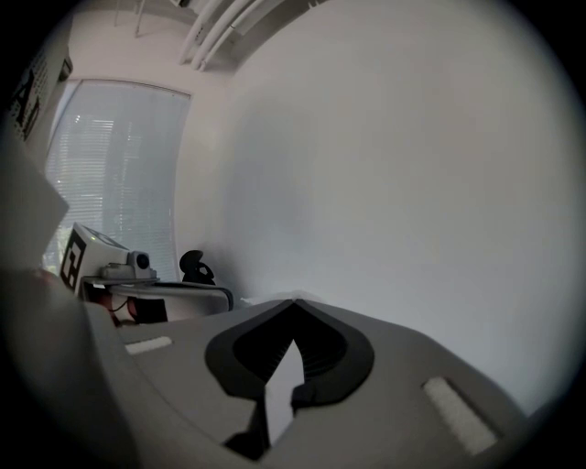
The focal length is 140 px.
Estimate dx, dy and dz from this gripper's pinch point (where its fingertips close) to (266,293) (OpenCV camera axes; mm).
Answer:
(-122, 237, 517)

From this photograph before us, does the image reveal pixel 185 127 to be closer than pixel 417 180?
No

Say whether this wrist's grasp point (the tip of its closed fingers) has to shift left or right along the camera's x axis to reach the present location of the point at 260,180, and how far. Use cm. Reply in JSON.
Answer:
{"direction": "left", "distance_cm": 14.5}

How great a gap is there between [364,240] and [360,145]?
0.263 m

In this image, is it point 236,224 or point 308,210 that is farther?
point 236,224

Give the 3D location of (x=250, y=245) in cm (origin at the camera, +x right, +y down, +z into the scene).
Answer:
(-21.9, 6.5, 67.8)

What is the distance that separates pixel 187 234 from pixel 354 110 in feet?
4.236

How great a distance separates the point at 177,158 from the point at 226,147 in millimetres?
480

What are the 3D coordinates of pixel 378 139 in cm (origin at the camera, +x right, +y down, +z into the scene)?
(22.3, -24.6, 28.9)

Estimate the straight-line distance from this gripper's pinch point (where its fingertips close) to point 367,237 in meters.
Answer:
0.309

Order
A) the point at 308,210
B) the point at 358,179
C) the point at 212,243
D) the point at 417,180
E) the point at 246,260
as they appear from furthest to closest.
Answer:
1. the point at 212,243
2. the point at 246,260
3. the point at 308,210
4. the point at 358,179
5. the point at 417,180

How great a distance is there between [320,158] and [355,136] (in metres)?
0.125

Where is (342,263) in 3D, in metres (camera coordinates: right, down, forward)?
(0.143, 0.088, 0.384)

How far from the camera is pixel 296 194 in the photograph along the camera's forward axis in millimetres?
476

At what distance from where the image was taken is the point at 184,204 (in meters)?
0.938

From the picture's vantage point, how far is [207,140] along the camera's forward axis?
3.325ft

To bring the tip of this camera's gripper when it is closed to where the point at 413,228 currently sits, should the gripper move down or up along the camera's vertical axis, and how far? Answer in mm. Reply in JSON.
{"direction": "up", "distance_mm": 64}

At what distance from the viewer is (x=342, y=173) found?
14.38 inches

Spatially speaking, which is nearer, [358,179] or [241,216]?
[358,179]

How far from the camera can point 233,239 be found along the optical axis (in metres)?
0.798

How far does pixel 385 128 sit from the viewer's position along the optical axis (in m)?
0.273

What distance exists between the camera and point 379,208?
1.026ft

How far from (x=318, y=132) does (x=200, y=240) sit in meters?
1.152

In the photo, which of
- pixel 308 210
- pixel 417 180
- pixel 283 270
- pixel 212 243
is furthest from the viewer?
pixel 212 243

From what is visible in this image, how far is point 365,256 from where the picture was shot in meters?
0.343

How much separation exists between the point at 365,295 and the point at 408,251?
0.542ft

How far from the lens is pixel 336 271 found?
0.399 m
